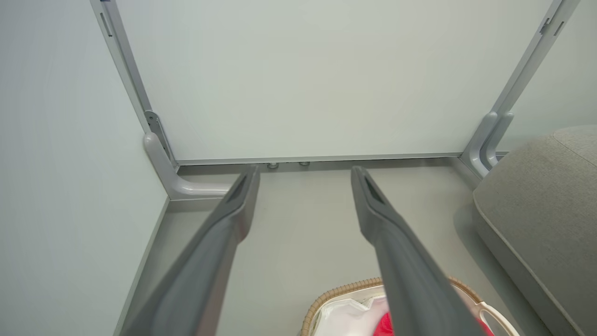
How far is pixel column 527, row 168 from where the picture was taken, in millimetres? about 435 millimetres
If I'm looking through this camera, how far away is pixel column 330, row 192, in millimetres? about 703 millimetres
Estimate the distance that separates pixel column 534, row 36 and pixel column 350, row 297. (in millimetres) about 767 millimetres
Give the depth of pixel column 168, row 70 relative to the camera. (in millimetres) about 487 millimetres
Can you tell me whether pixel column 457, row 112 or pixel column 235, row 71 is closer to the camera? pixel column 235, row 71
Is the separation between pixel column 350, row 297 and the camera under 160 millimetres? no
